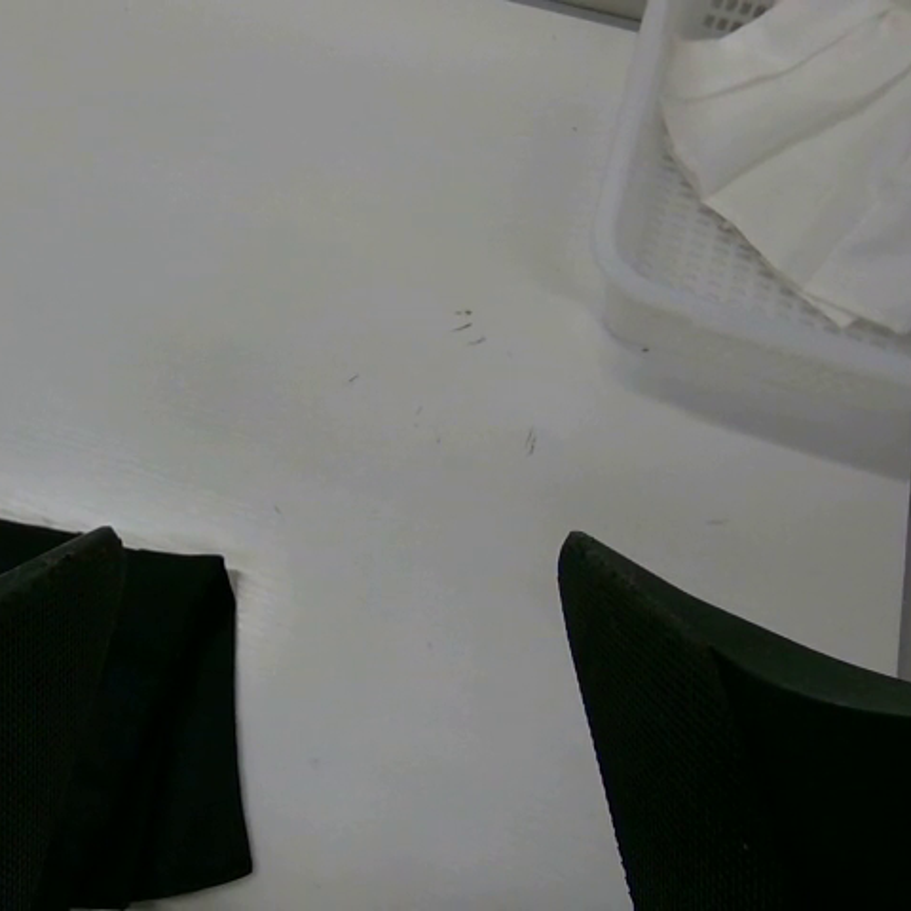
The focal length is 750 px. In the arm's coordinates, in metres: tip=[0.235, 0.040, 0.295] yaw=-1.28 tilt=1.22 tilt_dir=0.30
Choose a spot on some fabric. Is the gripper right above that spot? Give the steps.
Fabric: at (150, 826)
Going straight down, the gripper lands at: (360, 661)
Offset right in the picture ~ -0.107 m
Offset up in the picture ~ -0.085 m
Picture right, in the arm's axes = (cos(yaw), sin(yaw)) = (cos(-1.28), sin(-1.28)) = (0.287, -0.958)
Picture up, in the arm's axes = (-sin(yaw), cos(yaw)) = (0.958, 0.287)
Move = offset right * picture right + offset up * picture up = -0.107 * (0.287, -0.958) + (-0.085) * (0.958, 0.287) = (-0.112, 0.078) m
New position = tip + move = (0.235, 0.040) + (-0.112, 0.078) = (0.123, 0.118) m
Distance to move = sqrt((-0.112)**2 + 0.078**2) = 0.136 m
Lined up (within 0.02 m)? 0.136 >= 0.02, so no
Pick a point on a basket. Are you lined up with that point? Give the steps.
Basket: at (695, 298)
Going straight down, the gripper lands at: (360, 661)
Offset right in the picture ~ 0.169 m
Offset up in the picture ~ 0.171 m
Picture right, in the arm's axes = (cos(yaw), sin(yaw)) = (cos(-1.28), sin(-1.28)) = (0.287, -0.958)
Picture up, in the arm's axes = (-sin(yaw), cos(yaw)) = (0.958, 0.287)
Move = offset right * picture right + offset up * picture up = 0.169 * (0.287, -0.958) + 0.171 * (0.958, 0.287) = (0.212, -0.113) m
New position = tip + move = (0.235, 0.040) + (0.212, -0.113) = (0.447, -0.073) m
Distance to move = sqrt(0.212**2 + (-0.113)**2) = 0.240 m
Lined up (within 0.02 m)? 0.240 >= 0.02, so no
